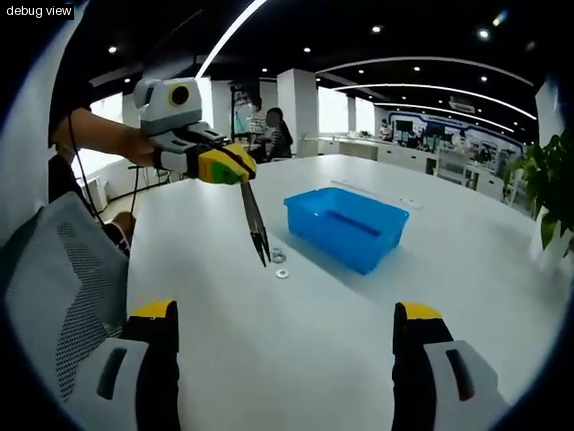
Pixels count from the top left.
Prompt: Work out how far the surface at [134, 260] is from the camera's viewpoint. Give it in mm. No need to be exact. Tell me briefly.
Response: Maybe 230 mm.

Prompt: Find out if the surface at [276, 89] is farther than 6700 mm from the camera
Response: no

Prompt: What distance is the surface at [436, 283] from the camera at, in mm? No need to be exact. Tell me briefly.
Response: About 177 mm from the camera.

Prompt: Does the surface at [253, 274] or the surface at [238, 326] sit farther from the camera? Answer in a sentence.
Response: My answer is the surface at [253, 274].

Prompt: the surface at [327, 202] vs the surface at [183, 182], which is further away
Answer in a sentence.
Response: I'd go with the surface at [183, 182].

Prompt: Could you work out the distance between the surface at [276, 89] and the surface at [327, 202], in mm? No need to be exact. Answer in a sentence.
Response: It's about 5189 mm.

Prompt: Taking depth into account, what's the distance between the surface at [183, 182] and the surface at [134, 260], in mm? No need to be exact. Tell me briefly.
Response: 525 mm

